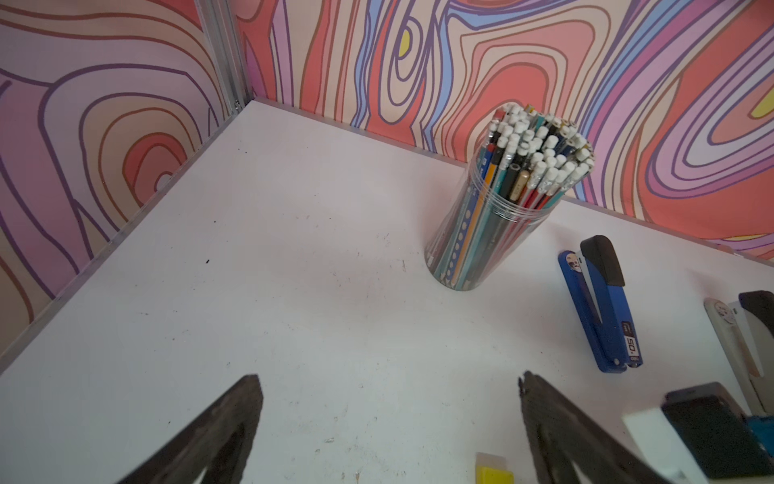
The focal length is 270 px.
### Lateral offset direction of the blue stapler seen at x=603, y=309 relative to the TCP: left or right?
right

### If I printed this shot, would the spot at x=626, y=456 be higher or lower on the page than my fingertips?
lower

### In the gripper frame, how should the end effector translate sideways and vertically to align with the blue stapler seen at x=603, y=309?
right: 254 mm; down: 127 mm

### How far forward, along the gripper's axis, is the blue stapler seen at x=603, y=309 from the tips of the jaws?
~187 mm

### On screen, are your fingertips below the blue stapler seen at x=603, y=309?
yes

